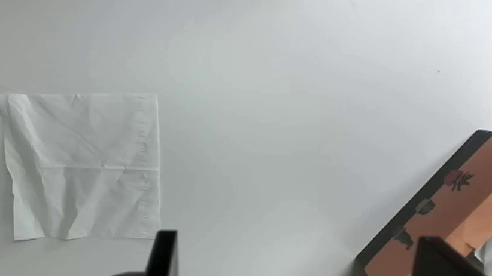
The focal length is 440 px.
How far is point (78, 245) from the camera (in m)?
0.65
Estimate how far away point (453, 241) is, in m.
0.50
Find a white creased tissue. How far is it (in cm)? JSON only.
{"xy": [87, 168], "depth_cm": 61.6}
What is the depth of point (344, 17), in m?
0.55
